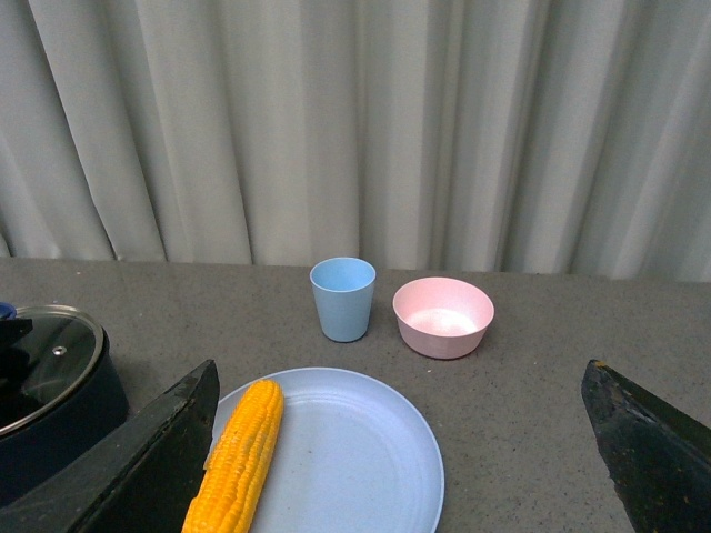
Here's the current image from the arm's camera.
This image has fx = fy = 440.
The move that takes the tool tip to the corn, in its own frame, is 4 inches to the left, 9 inches down and 4 inches forward.
Along its own axes, the gripper should go toward the plate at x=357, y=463 by 0 inches to the left and 11 inches down.
Relative to the camera, the plate sits at a depth of 15 inches.
